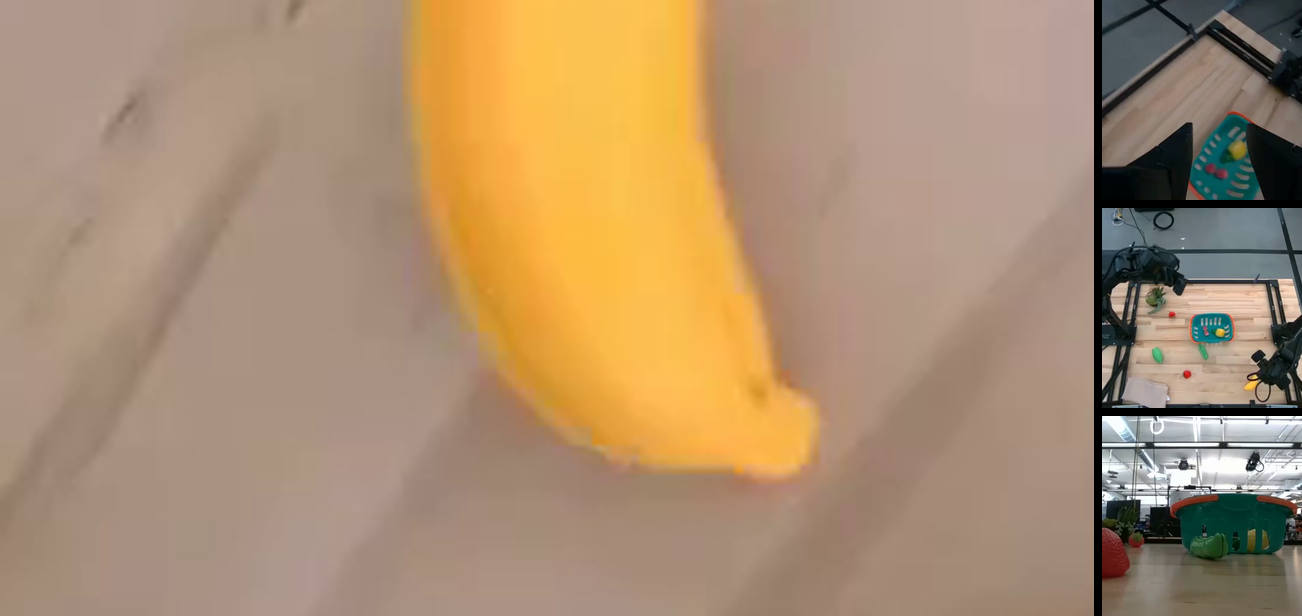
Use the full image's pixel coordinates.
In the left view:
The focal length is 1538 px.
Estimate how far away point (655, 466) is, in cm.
19.3
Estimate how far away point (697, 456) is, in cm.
19.2
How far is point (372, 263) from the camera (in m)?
0.213
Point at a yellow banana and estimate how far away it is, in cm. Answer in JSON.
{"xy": [589, 87], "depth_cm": 17.3}
